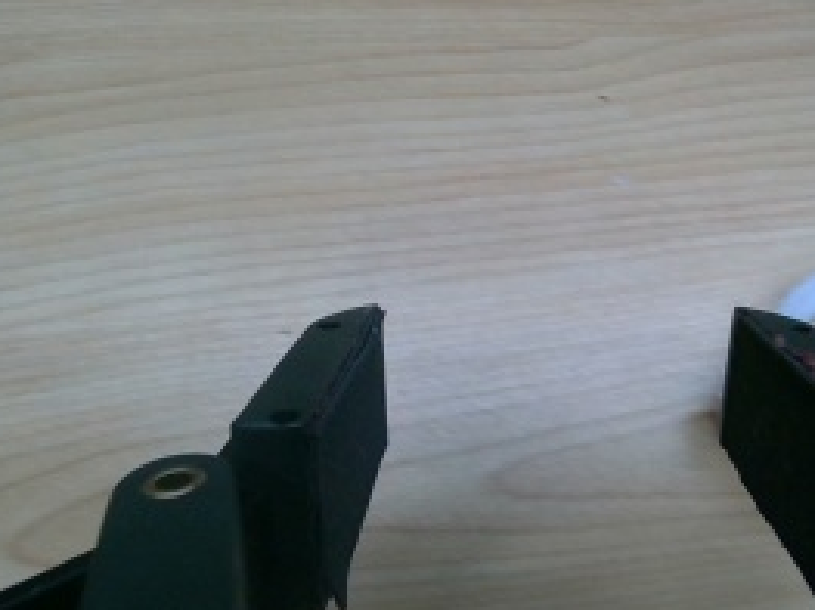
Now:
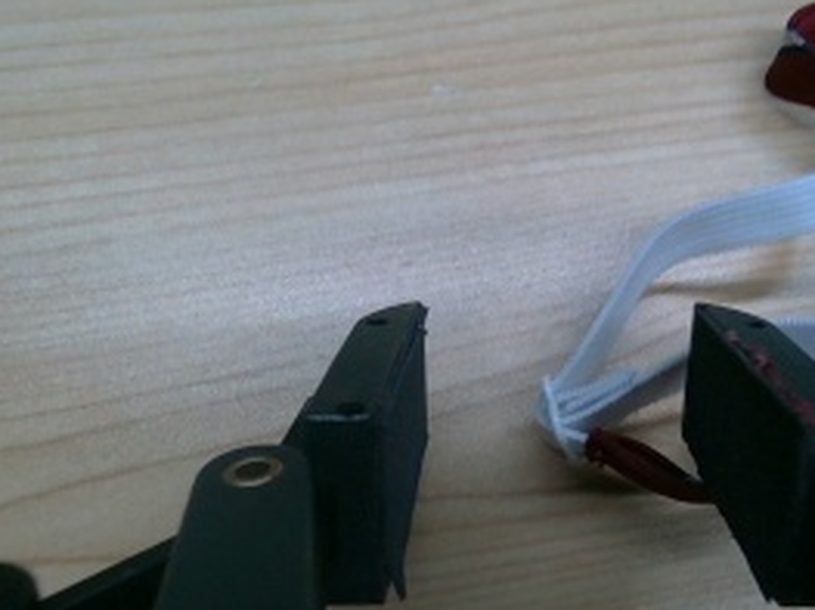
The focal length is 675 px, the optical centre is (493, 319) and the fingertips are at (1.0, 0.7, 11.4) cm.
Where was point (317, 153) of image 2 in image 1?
[529, 226]
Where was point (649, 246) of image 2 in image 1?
[791, 300]
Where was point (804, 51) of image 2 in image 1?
out of view
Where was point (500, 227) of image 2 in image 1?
[678, 287]
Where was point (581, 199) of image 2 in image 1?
[740, 267]
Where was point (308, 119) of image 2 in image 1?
[520, 200]
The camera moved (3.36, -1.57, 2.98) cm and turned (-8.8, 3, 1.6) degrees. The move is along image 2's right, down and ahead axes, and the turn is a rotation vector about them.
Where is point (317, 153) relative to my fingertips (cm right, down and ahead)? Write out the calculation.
Match in image 1: (529, 226)
Lens distortion: small
Without the rotation = (529, 226) rotated by (8.8, -3, -1.6) degrees = (490, 117)
Parallax in x = 490 - 317 = 173 px
Pixels from centre = 490 - 493 = -3 px
Depth = (focal length · move right - pixels from centre · move ahead) / parallax = (675 · 3.36 - (-3) · 2.98) / 173 = (2268 - (-8.94)) / 173 = 2276.94 / 173 = 13.2 cm
Right of the camera = (x - centre x) · depth / focal length = (317 - 493) · 13.2 / 675 = -3.4 cm
Down from the camera = (y - centre y) · depth / focal length = (153 - 319) · 13.2 / 675 = -3.2 cm
From the fingertips = (right, down, depth) - fingertips = (-3.4, -3.2, 13.2) - (1.0, 0.7, 11.4) = (-4.4, -3.9, 1.8) cm
Would the fingertips close on that exact spot? no
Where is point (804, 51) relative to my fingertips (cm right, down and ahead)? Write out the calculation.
Match in image 1: out of view, so can't triangulate
Estimated depth ≈ 14.2 cm
Right of the camera = (x - centre x) · depth / focal length = (804 - 493) · 14.2 / 675 = 6.5 cm
Down from the camera = (y - centre y) · depth / focal length = (51 - 319) · 14.2 / 675 = -5.6 cm
From the fingertips = (right, down, depth) - fingertips = (6.5, -5.6, 14.2) - (1.0, 0.7, 11.4) = (5.5, -6.3, 2.8) cm
Would the fingertips close on that exact spot? no
